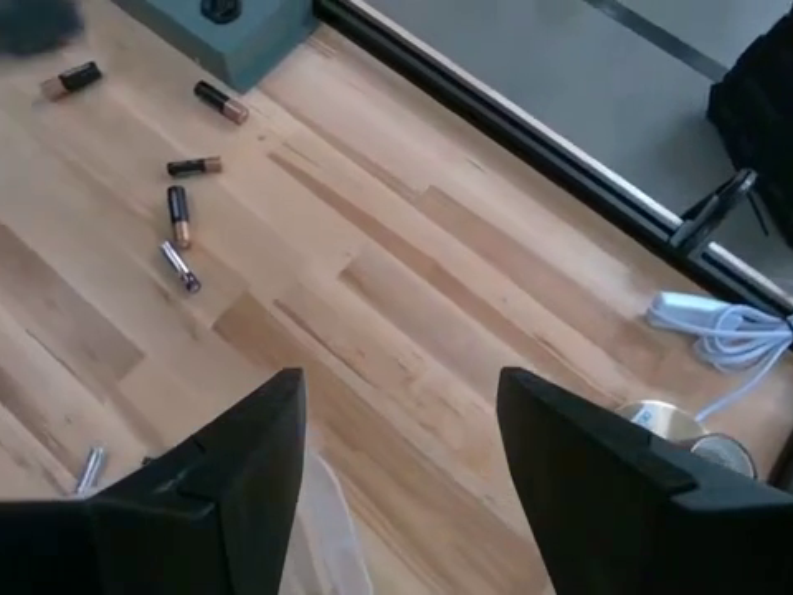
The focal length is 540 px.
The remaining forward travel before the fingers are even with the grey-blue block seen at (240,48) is 384 millimetres.
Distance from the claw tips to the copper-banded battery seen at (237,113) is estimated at 395 millimetres.
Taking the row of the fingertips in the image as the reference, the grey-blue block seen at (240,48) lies above it.
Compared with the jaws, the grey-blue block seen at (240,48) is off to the left.
